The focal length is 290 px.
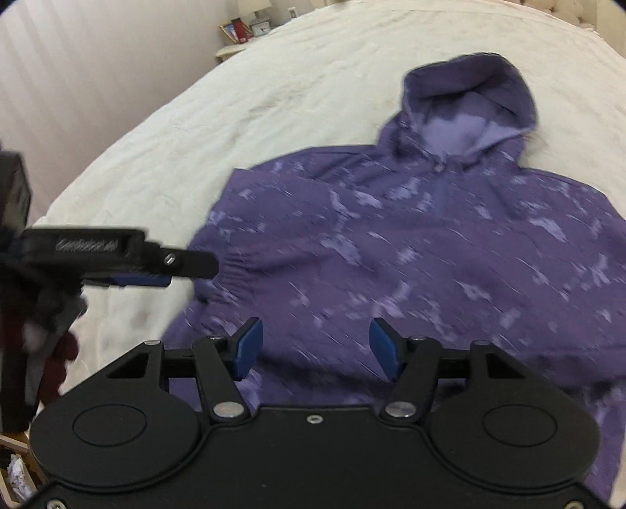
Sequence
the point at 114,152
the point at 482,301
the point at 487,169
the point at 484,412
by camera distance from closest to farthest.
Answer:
the point at 484,412 < the point at 482,301 < the point at 487,169 < the point at 114,152

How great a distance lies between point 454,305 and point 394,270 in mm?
57

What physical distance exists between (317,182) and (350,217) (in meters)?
0.062

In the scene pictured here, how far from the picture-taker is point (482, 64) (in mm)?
294

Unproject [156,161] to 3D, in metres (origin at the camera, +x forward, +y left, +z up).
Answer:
(0.458, 0.296, 0.184)

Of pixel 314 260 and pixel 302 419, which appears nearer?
pixel 302 419

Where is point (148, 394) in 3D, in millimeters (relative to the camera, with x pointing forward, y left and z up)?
(57, 41, -33)

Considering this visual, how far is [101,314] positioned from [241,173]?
263 mm

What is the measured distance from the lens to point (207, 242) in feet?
0.959

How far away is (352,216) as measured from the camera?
0.918ft

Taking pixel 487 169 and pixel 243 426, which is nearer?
pixel 243 426

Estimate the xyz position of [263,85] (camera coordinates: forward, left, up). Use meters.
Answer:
(0.535, 0.113, 0.375)

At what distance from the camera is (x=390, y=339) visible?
10.1 centimetres

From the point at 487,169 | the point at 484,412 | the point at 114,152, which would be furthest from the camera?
the point at 114,152

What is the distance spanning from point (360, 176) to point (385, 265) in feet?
0.385

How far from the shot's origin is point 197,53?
1.223 m

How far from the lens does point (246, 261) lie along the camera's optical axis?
0.258 m

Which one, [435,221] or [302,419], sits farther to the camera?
[435,221]

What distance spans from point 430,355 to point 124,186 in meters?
0.558

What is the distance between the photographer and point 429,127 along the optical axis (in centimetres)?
33.3

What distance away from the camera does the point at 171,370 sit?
82 mm

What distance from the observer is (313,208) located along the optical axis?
11.51 inches

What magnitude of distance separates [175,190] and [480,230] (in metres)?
0.407
